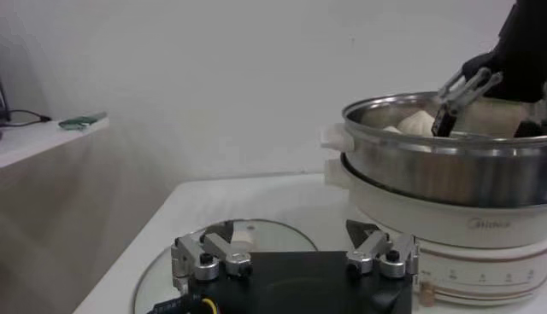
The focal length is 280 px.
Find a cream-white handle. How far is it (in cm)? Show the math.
Position in the image: (337, 140)
Edge pixels: (320, 138), (352, 138)
Span in pixels = 352 − 320 = 32 px
Physical span ≈ 4.4 cm
Depth = focal length × physical span ÷ span in pixels = 280 × 4.4 ÷ 32 = 38.5 cm
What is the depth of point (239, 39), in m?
0.663
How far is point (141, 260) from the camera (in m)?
0.504
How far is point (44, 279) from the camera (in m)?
0.961
